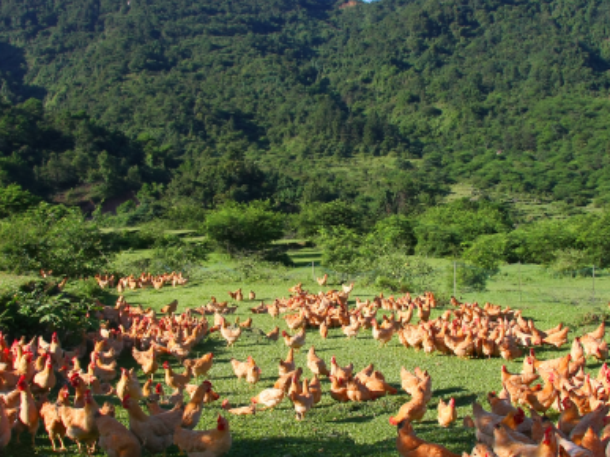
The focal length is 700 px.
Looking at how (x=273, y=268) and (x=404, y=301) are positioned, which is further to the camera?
(x=273, y=268)

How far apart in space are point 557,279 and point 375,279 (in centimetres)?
607

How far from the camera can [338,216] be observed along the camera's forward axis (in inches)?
1652

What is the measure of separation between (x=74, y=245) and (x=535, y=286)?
14.1m

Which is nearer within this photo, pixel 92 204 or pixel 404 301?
pixel 404 301

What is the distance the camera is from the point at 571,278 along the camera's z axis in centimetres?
2278

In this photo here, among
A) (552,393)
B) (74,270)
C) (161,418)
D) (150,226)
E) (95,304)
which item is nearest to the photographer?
(161,418)

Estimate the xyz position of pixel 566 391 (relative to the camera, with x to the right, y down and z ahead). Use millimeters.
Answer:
(2655, 1658, 6976)

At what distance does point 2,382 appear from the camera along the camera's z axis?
672cm

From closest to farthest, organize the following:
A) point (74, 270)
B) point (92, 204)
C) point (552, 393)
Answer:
point (552, 393) < point (74, 270) < point (92, 204)

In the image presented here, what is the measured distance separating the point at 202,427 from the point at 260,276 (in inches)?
643

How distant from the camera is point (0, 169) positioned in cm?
5080

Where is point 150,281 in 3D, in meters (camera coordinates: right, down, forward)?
(-4.47, 1.55, 20.25)

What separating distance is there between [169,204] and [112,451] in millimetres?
45037

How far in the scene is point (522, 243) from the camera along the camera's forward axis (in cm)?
3217

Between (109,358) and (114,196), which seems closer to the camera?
(109,358)

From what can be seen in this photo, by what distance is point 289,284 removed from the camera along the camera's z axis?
70.2ft

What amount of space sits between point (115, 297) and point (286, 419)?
34.7 ft

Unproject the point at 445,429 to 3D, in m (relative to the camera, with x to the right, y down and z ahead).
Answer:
(1.37, 1.96, 6.70)

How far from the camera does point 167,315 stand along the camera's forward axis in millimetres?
12210

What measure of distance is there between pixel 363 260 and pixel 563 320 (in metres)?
12.1

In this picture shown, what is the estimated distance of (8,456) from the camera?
18.9 ft

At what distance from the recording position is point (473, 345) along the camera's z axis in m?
10.4
